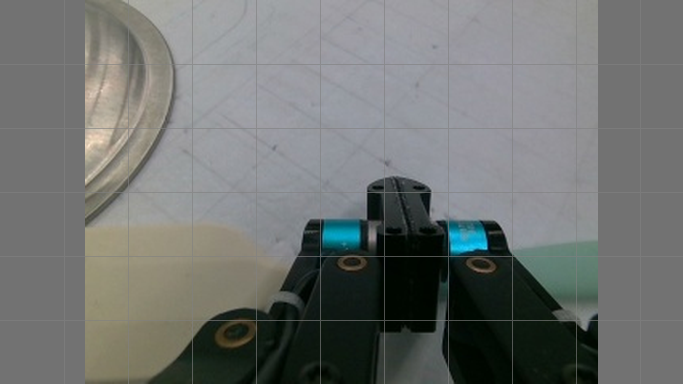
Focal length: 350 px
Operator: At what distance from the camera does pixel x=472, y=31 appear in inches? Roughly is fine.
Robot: 6
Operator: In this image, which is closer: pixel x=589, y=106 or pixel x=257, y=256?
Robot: pixel x=257, y=256
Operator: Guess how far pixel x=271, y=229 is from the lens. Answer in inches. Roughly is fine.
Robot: 4
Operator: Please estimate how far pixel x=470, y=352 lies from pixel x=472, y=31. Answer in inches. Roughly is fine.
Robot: 6
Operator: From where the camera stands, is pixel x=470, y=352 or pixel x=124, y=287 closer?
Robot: pixel x=470, y=352
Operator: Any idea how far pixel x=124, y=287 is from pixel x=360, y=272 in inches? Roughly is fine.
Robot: 3
